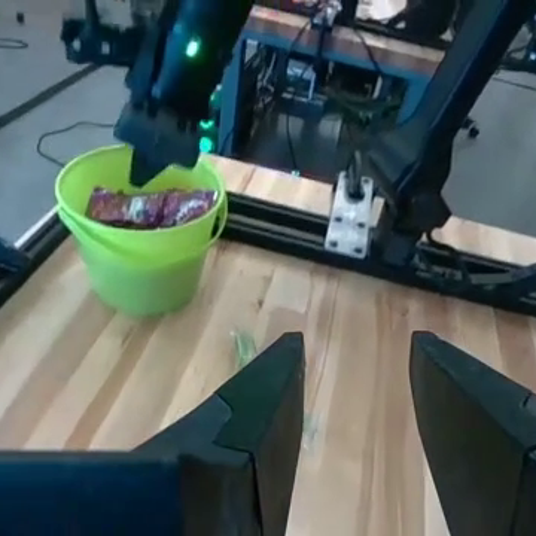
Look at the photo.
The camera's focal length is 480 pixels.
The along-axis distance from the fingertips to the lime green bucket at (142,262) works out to 294 millimetres.
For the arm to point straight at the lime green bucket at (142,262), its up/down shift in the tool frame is 78 millimetres down.
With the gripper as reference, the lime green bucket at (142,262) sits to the left.
